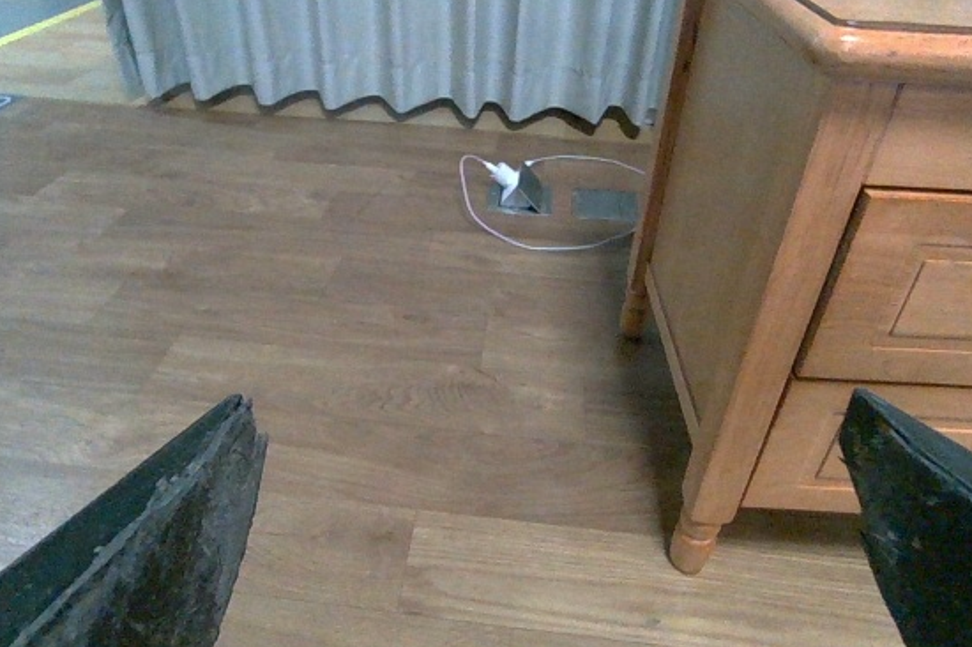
Side of the wooden nightstand with respect to the end effector: left or right?
=> Right, judging by the image.
Along the approach direction, how far must the gripper still advance to reach the wooden nightstand? Roughly is fine.
=> About 32 centimeters, forward only.
